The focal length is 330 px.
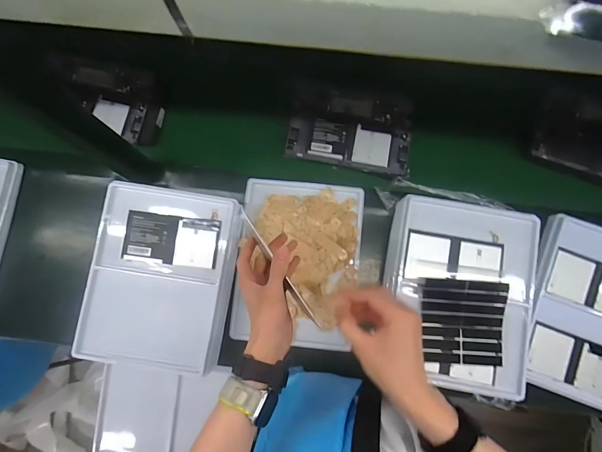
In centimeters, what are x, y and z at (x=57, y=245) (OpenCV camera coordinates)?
(-49.4, 3.9, 67.1)

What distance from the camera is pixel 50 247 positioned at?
0.672m

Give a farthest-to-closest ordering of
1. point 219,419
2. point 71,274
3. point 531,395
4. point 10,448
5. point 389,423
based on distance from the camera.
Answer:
1. point 10,448
2. point 531,395
3. point 71,274
4. point 389,423
5. point 219,419

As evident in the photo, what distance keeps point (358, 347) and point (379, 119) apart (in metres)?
0.510

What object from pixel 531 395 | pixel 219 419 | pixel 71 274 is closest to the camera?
pixel 219 419

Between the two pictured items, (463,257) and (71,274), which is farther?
(71,274)

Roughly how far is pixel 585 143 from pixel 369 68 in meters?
0.517

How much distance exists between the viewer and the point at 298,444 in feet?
1.376

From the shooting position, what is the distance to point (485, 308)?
1.937 ft

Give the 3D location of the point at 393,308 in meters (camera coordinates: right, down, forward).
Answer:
(0.101, 0.089, 0.360)

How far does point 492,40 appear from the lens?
10.57 inches

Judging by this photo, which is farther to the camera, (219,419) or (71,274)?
(71,274)

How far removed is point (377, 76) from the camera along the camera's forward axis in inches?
27.92

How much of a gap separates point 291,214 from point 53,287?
515 mm

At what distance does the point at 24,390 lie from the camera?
967 mm

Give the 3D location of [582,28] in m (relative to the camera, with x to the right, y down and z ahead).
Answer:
(0.209, -0.147, 0.245)

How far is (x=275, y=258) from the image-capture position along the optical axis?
15.47 inches

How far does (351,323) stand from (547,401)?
98.1 cm

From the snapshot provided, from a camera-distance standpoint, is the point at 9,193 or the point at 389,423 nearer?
the point at 389,423

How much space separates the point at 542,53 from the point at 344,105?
1.583 feet

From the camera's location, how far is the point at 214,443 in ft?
1.162

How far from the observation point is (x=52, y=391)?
4.219 ft

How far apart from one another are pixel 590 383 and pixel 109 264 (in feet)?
3.032
